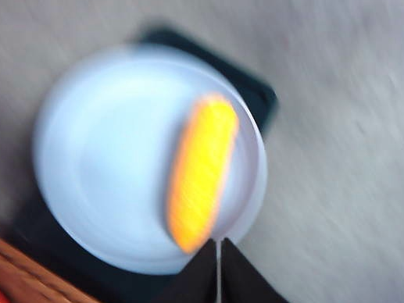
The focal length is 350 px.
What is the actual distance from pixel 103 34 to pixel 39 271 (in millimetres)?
258

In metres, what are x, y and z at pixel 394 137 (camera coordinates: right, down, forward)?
(0.229, -0.016, 0.415)

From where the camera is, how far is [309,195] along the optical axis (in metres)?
0.37

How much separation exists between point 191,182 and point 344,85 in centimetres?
24.0

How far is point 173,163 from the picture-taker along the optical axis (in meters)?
0.36

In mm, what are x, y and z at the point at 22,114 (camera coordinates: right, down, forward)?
(-175, -36, 358)

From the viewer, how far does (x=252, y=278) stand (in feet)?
0.29

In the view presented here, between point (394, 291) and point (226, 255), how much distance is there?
1.091 ft

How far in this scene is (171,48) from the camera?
405mm

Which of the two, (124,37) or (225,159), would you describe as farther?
(124,37)

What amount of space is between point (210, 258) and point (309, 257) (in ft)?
0.92

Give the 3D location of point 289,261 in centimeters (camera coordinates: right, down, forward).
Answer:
(8.7, 11.0, 34.8)

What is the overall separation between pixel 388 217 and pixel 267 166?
0.14 m

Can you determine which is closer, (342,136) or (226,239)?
(226,239)

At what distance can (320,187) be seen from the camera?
380 mm

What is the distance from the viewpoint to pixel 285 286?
0.34m

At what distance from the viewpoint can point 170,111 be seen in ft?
1.25

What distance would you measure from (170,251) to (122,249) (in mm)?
42

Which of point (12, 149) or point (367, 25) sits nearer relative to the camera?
point (12, 149)

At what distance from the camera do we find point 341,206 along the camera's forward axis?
0.38 m

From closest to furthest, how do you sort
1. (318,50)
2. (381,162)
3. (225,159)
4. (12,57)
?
(225,159) → (12,57) → (381,162) → (318,50)

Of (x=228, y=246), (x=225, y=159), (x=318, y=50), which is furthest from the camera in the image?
(x=318, y=50)

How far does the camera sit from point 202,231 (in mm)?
318
